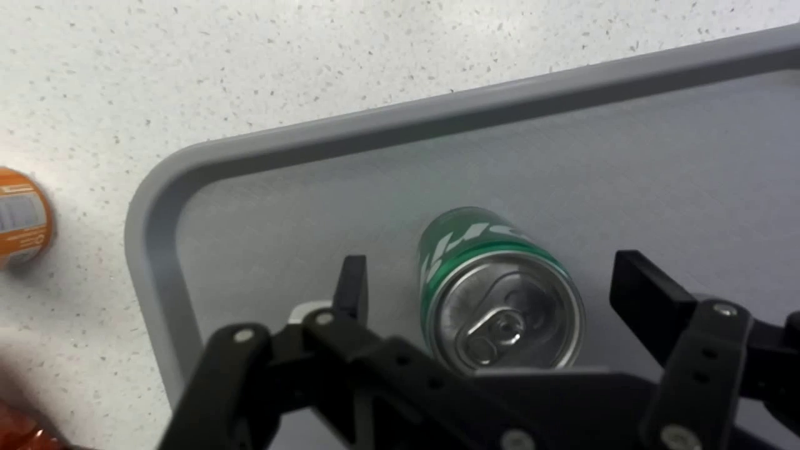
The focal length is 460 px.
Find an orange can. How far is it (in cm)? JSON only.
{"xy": [26, 213], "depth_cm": 23.9}
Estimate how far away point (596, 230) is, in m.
0.264
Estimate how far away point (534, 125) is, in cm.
25.4
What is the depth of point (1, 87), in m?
0.250
